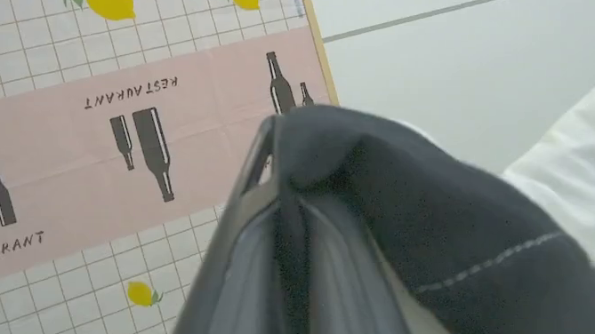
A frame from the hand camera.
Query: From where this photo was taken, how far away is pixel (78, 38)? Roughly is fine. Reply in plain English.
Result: The camera is 0.77 metres from pixel (78, 38).
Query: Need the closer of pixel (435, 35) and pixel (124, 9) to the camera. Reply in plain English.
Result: Pretty sure it's pixel (124, 9).
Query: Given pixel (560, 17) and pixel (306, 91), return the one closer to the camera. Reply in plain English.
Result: The closer one is pixel (306, 91).
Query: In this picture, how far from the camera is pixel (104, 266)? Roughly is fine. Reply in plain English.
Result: It's about 0.83 metres away.
